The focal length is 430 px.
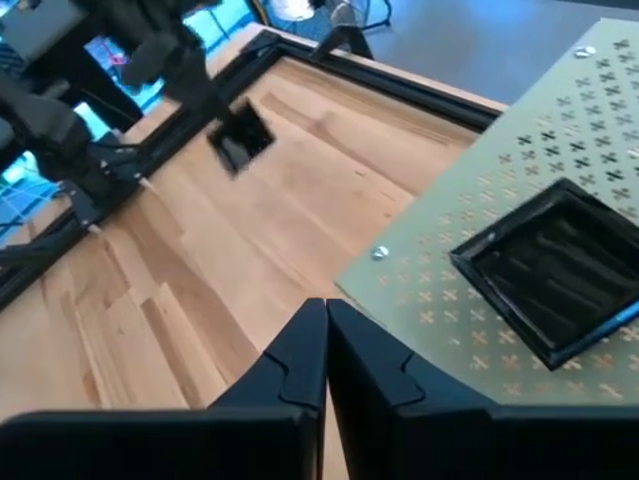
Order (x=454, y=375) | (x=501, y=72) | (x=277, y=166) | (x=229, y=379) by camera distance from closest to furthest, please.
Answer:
(x=454, y=375) < (x=229, y=379) < (x=277, y=166) < (x=501, y=72)

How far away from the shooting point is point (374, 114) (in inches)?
21.49

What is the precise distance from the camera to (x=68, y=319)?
1.855 feet

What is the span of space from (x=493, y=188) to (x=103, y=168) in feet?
1.967

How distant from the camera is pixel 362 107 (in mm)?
562

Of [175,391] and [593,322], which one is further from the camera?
[175,391]

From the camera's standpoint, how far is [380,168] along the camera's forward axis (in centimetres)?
49.1

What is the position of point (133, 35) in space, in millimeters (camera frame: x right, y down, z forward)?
(-169, -186, 380)

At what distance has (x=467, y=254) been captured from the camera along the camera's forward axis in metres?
0.200

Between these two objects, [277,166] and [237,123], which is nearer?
[237,123]

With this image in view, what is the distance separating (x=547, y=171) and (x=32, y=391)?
60.3cm

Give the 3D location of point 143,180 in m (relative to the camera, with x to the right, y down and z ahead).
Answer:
(-0.281, -0.094, 0.668)

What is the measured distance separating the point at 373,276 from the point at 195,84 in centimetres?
28.9

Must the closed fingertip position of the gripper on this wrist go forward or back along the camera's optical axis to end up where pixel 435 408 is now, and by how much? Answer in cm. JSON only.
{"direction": "back", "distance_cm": 5.2}

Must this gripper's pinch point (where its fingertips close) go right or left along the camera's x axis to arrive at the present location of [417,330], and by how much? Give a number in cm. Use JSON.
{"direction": "right", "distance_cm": 4.4}

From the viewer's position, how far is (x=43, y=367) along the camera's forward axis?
1.752 feet

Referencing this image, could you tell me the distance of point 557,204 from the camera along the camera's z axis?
20.1 cm

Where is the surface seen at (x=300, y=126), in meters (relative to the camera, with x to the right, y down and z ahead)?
(-0.027, -0.156, 0.593)

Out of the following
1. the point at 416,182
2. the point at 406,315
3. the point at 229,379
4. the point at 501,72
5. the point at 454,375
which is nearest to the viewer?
the point at 454,375

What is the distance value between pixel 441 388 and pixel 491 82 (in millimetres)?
1903

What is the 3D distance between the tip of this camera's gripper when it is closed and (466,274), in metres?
0.107

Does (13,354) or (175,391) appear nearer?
(175,391)

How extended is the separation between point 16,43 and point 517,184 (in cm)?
119.4

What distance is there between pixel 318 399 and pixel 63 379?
1.855ft

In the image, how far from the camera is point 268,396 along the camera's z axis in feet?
0.196

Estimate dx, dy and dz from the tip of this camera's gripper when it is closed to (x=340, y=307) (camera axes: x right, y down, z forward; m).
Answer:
(0.002, -0.003, -0.010)

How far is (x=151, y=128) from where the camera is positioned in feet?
2.497
